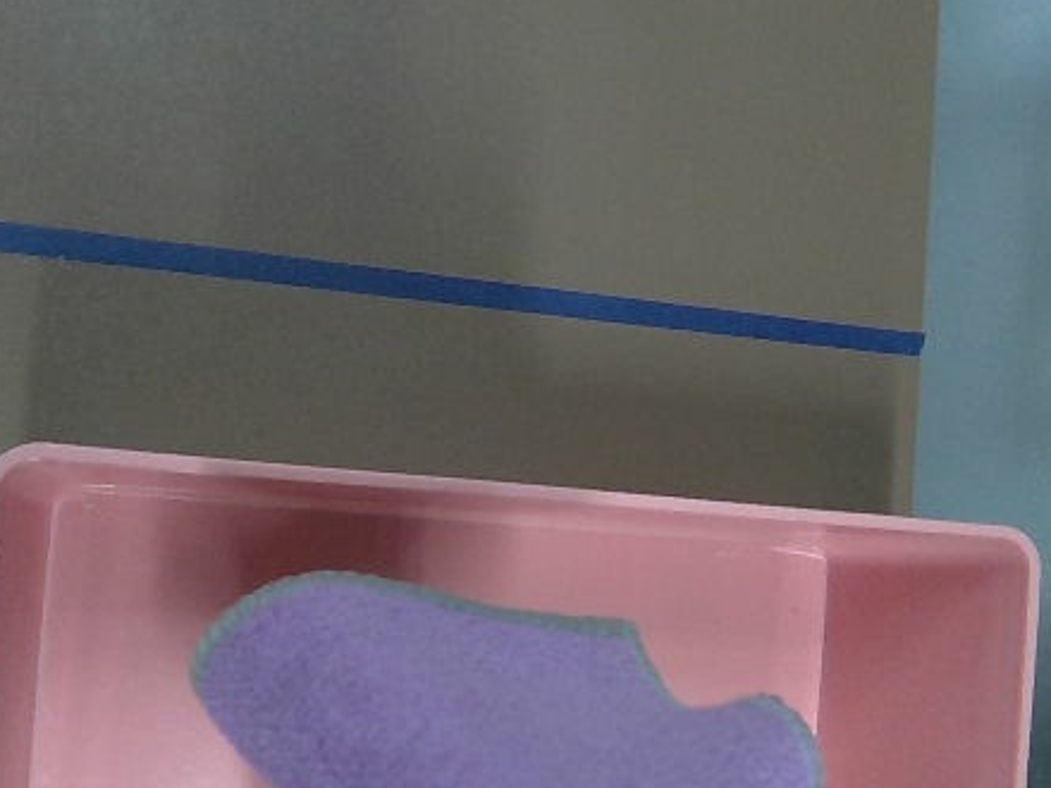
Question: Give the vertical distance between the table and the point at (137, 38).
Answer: 0.0 in

